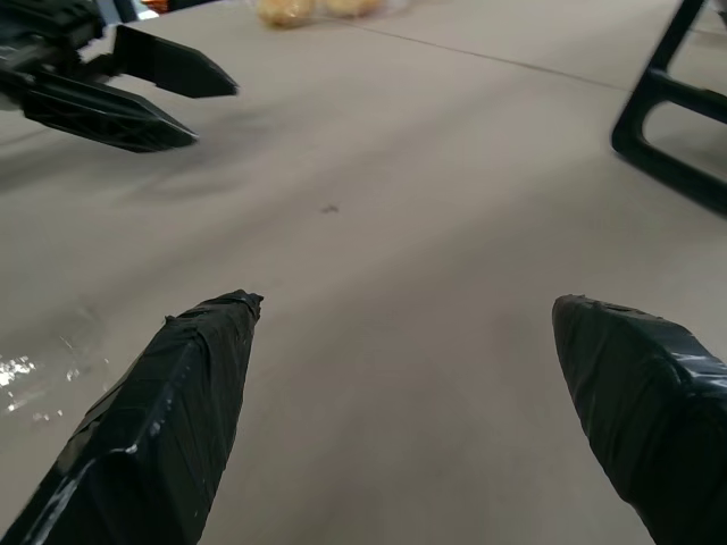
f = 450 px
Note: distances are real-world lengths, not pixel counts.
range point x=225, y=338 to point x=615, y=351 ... 68 mm
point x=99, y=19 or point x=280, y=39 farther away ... point x=280, y=39
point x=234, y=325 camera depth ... 86 mm
